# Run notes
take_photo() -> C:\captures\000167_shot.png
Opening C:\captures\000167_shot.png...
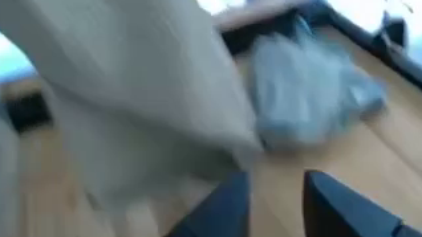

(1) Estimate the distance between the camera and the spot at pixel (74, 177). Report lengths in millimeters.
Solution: 539 millimeters from the camera.
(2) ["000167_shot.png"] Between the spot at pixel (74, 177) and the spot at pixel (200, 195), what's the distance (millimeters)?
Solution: About 168 millimeters apart.
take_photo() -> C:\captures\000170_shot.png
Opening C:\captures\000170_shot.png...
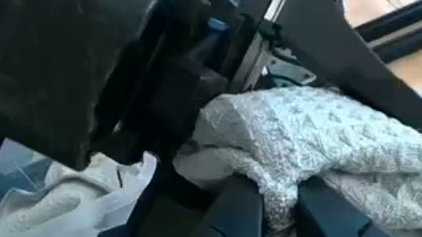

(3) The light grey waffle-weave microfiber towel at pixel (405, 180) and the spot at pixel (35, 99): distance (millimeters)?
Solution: Close to 94 millimeters.
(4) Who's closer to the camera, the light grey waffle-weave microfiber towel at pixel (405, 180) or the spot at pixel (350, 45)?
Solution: Looks like the light grey waffle-weave microfiber towel at pixel (405, 180).
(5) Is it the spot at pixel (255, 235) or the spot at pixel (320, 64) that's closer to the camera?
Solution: Going with the spot at pixel (255, 235).
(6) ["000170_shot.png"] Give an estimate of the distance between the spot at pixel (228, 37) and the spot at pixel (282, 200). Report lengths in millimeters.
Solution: I'd say 81 millimeters.
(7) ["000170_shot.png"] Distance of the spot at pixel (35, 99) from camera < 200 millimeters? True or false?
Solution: true
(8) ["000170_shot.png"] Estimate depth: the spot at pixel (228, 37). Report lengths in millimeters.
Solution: It's about 153 millimeters away.
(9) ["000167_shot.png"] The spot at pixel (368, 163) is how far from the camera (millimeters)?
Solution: Roughly 463 millimeters from the viewpoint.
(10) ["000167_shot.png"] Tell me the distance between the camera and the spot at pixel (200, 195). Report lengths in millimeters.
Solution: 477 millimeters, roughly.
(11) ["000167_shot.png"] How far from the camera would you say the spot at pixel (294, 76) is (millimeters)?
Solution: It's about 495 millimeters away.
